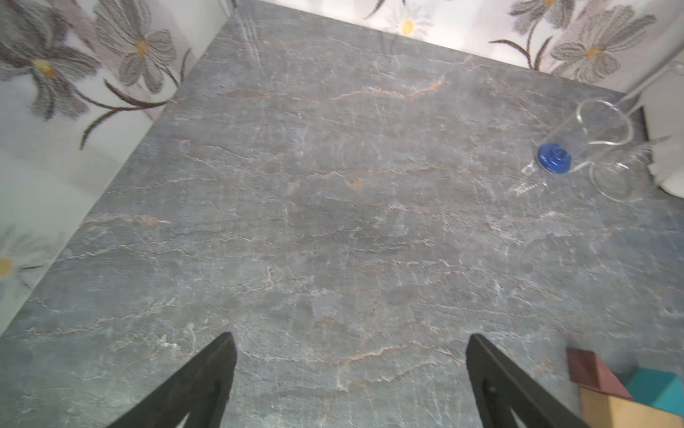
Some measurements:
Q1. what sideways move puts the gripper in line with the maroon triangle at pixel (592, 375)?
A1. right: 21.9 cm

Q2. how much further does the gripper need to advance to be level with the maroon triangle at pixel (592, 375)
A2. 6.6 cm

